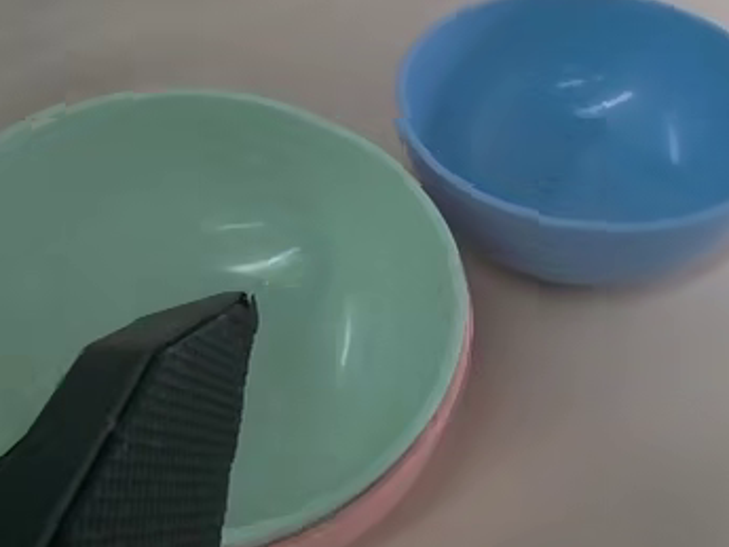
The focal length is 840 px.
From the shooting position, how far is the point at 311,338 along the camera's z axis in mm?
267

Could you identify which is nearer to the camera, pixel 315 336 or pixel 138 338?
pixel 138 338

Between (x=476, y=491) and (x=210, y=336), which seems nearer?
(x=210, y=336)

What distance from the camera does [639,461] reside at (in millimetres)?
237

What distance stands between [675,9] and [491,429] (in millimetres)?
176

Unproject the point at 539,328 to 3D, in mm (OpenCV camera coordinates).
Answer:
(58, 18, 271)

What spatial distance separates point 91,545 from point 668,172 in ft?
0.912

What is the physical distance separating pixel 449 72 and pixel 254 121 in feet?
0.273

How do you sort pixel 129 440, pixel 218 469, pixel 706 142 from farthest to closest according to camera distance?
pixel 706 142 → pixel 218 469 → pixel 129 440

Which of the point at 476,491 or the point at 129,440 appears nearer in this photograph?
the point at 129,440

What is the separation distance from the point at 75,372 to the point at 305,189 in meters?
0.184

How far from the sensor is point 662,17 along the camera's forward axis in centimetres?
30.5

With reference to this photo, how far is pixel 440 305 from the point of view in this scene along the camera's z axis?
0.218 metres

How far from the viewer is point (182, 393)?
0.269 feet

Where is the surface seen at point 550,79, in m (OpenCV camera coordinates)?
(0.074, -0.077, 0.321)

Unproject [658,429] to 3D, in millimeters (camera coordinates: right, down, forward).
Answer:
(87, 47, 243)

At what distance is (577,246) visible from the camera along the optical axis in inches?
9.67

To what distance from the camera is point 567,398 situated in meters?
0.253

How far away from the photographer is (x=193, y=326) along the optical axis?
8.7cm

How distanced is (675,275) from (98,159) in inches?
7.52

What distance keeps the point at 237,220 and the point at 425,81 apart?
3.17 inches

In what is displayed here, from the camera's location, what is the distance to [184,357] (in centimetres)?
8.3

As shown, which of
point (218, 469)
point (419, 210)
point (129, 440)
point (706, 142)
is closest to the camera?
point (129, 440)
